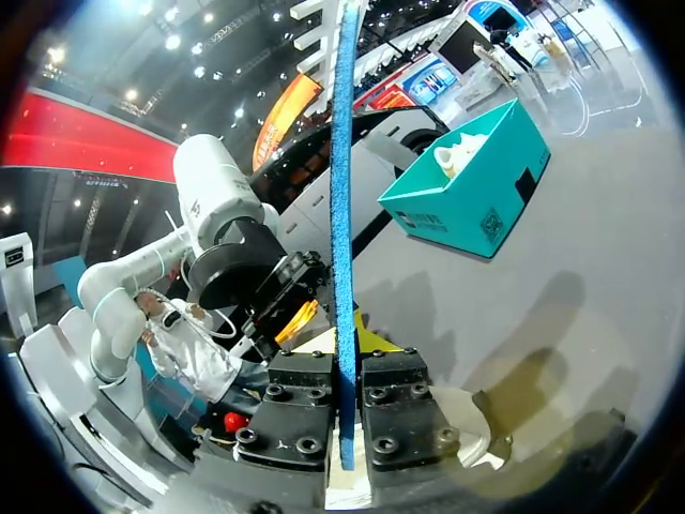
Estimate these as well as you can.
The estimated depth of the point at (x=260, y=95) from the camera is 548.3 centimetres.
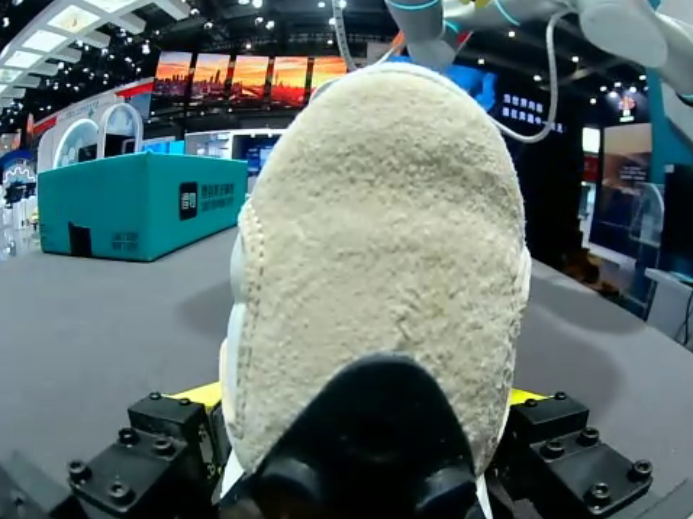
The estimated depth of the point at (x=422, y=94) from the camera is 6.7 centimetres.
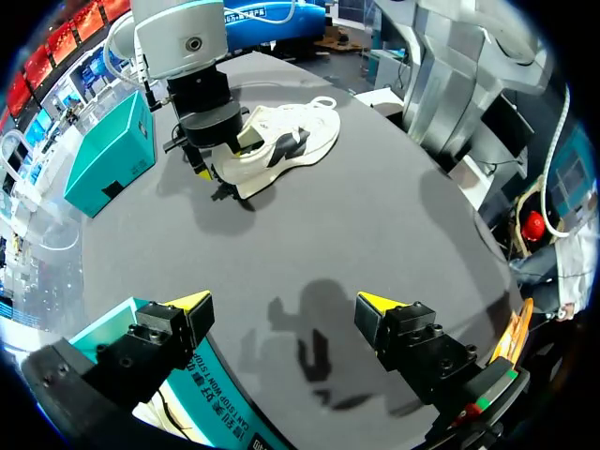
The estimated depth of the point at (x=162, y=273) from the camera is 31.2 centimetres.
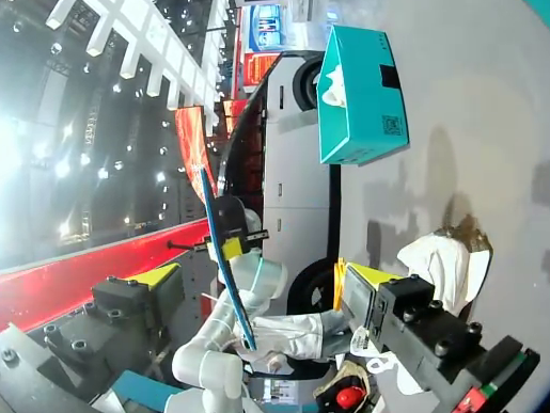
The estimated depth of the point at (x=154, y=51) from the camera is 520.3 centimetres.
